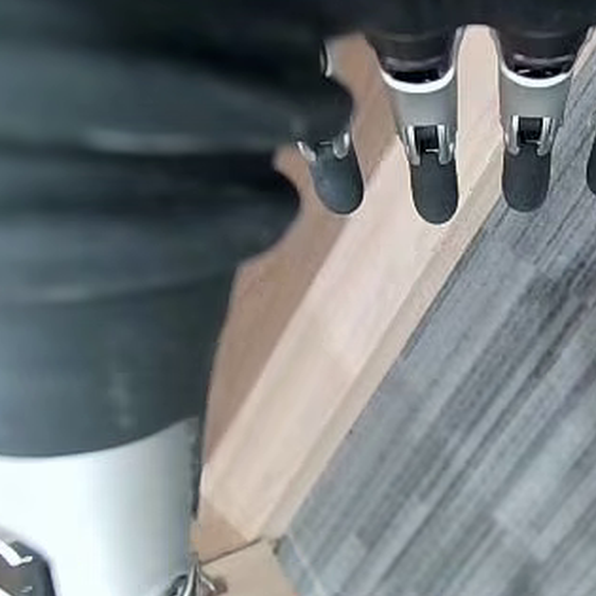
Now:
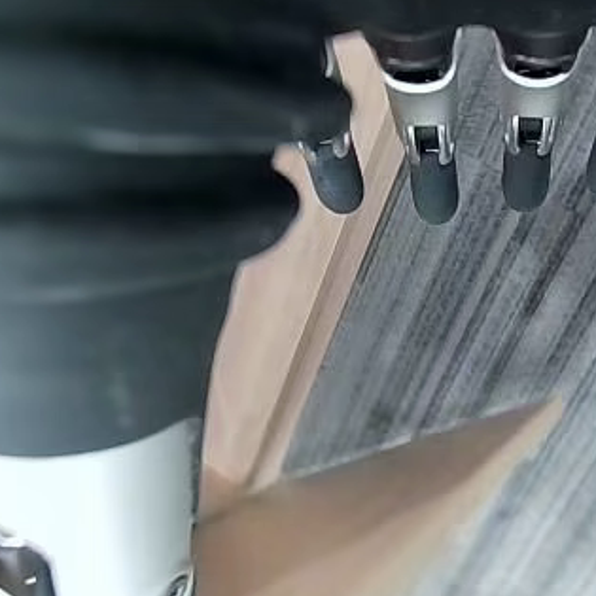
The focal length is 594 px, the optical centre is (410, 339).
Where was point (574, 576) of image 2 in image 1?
out of view
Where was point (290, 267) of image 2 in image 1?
[344, 333]
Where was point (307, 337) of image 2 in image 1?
[343, 403]
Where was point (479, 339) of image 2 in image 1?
[508, 432]
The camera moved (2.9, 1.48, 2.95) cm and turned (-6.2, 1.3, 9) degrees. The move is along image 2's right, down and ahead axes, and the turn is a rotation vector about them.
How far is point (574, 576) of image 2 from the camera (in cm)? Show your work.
Same point in image 1: out of view, so can't triangulate
Depth by eye ~ 65.4 cm
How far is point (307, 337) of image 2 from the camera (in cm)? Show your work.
Same point in image 1: (343, 403)
Lens distortion: small
Corrected for the turn = (343, 403) rotated by (6.2, -1.3, -9) degrees = (336, 350)
Parallax in x = 336 - 307 = 29 px
Pixels from centre = 336 - 410 = -74 px
Depth = (focal length * move right - pixels from centre * move ahead) / parallax = (594 * 2.9 - (-74) * 2.95) / 29 = (1722.6 - (-218.3)) / 29 = 1940.9 / 29 = 66.9 cm
